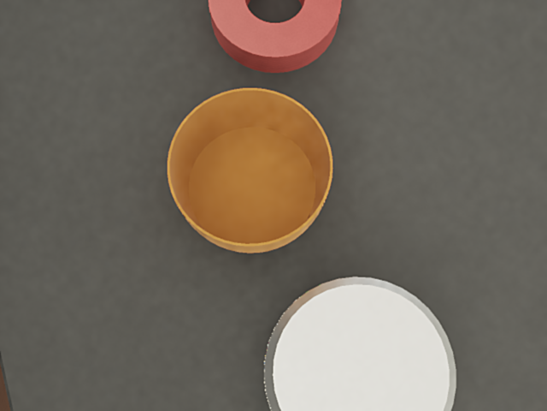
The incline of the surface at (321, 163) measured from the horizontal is 82°.
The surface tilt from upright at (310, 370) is 90°.
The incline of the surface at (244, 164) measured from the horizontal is 0°.
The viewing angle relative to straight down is 14°.
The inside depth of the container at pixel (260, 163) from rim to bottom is 37 mm.
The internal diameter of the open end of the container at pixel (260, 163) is 74 mm.
